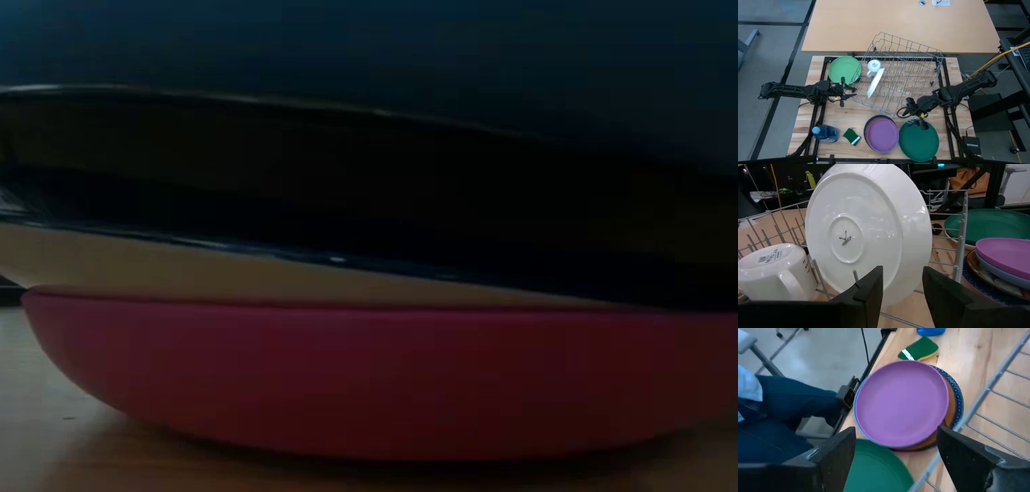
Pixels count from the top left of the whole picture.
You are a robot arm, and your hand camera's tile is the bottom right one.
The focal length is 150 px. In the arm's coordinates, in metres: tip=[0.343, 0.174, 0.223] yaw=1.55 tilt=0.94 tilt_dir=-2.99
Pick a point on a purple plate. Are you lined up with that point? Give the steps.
Purple plate: pixel (902, 400)
Spot straight below the gripper: (912, 476)
Offset right in the picture ~ -0.005 m
Offset up in the picture ~ 0.153 m
Picture right, in the arm's axes = (cos(yaw), sin(yaw)) = (cos(1.55), sin(1.55)) = (0.021, 1.000)
Picture up, in the arm's axes = (-sin(yaw), cos(yaw)) = (-1.000, 0.021)
Move = offset right * picture right + offset up * picture up = -0.005 * (0.021, 1.000) + 0.153 * (-1.000, 0.021) = (-0.153, -0.002) m
Goal = tip + move = (0.343, 0.174) + (-0.153, -0.002) = (0.190, 0.172) m
Length of the move = sqrt((-0.153)**2 + (-0.002)**2) = 0.153 m
Lined up (within 0.02 m)? 0.153 >= 0.02, so no
